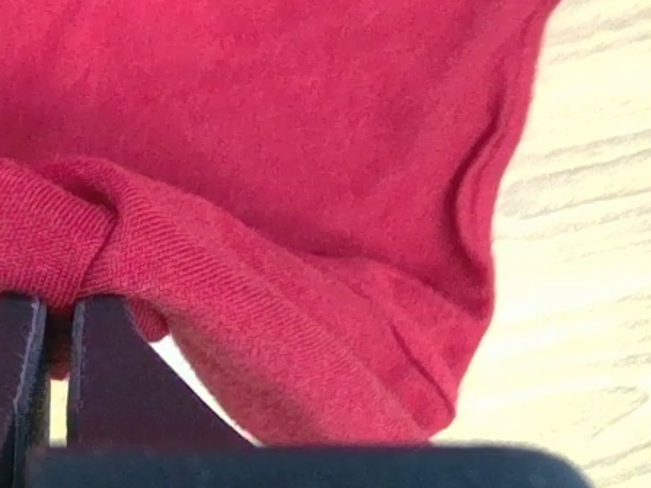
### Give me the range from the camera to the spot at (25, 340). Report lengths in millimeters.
103 mm.

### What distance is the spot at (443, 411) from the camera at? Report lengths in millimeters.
311 mm.

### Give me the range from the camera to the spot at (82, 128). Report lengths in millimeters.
260 mm.

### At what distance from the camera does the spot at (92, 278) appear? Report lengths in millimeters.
131 mm.

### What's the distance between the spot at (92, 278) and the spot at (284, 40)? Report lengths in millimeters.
163 mm.

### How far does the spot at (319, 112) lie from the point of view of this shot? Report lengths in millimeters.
287 mm.

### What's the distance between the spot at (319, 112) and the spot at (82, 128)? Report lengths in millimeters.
71 mm.

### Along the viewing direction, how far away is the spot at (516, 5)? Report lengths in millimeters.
298 mm.

